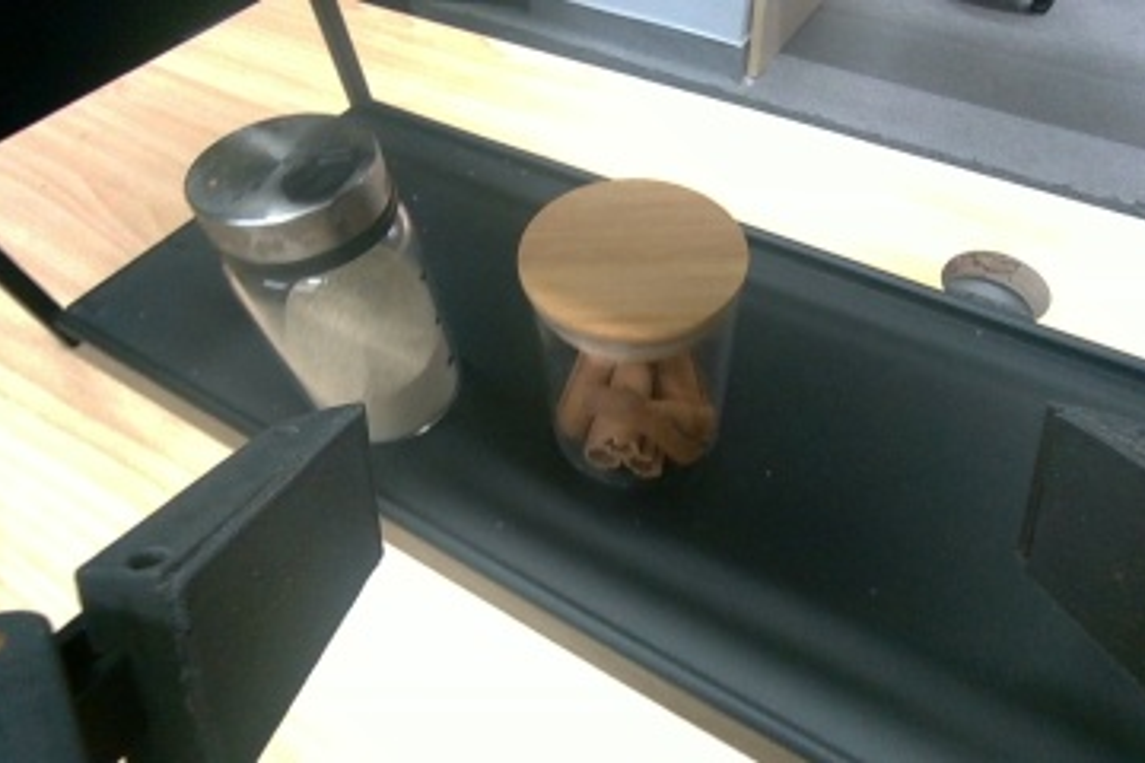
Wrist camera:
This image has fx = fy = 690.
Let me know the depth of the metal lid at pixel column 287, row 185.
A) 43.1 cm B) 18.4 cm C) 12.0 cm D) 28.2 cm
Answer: B
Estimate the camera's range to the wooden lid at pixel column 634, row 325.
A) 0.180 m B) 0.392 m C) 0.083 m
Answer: A
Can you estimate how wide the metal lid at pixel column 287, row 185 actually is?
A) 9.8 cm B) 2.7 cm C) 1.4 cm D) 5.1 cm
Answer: D
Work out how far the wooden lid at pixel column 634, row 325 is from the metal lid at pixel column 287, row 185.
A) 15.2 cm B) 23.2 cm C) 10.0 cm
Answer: C
